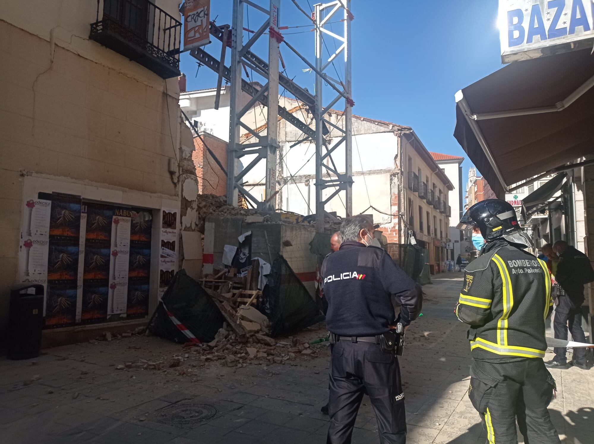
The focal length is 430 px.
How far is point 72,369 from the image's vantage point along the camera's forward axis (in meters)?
5.73

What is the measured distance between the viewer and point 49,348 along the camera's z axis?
686 centimetres

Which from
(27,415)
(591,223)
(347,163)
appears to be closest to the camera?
(27,415)

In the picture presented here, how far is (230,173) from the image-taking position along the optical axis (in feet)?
36.6

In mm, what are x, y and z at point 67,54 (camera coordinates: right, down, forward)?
(-3912, -2859, 7270)

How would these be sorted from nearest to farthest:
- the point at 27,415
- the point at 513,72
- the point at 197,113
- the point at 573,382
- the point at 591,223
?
the point at 513,72 < the point at 27,415 < the point at 573,382 < the point at 591,223 < the point at 197,113

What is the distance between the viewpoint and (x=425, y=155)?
2856 cm

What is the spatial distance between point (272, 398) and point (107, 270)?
188 inches

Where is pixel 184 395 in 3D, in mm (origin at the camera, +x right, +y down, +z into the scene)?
(-1243, 1923, 4715)

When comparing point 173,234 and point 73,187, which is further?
point 173,234

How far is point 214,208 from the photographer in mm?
10570

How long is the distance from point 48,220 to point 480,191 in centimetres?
5399

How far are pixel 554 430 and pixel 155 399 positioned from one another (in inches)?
148

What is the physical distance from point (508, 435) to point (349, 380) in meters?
0.96

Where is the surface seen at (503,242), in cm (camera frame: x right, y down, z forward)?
(132, 13, 273)

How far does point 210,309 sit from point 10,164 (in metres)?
3.77

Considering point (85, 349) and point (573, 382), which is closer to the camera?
point (573, 382)

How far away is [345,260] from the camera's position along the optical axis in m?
2.94

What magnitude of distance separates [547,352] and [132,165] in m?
7.97

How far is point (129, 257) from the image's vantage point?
8.40 m

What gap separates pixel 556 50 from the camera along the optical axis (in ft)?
9.08

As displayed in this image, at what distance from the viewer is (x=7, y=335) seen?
618 centimetres
